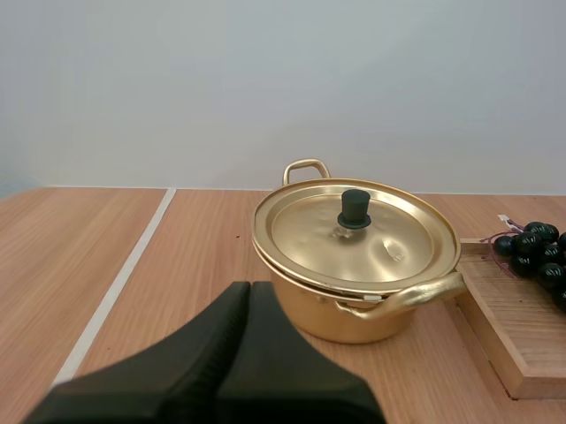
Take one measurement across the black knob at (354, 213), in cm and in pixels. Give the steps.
Actual span ≈ 3.4 cm
Opposite edges: (354, 189), (354, 230)
Span in pixels = 230 − 189 = 41 px
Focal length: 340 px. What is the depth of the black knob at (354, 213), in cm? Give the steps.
Distance from the camera = focal length × actual span ÷ span in pixels = 340 × 3.4 ÷ 41 = 28.2 cm
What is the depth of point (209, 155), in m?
0.47
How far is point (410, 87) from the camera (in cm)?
42.7
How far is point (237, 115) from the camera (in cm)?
44.3
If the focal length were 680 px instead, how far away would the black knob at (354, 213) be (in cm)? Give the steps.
Distance from the camera = focal length × actual span ÷ span in pixels = 680 × 3.4 ÷ 41 = 56.4 cm
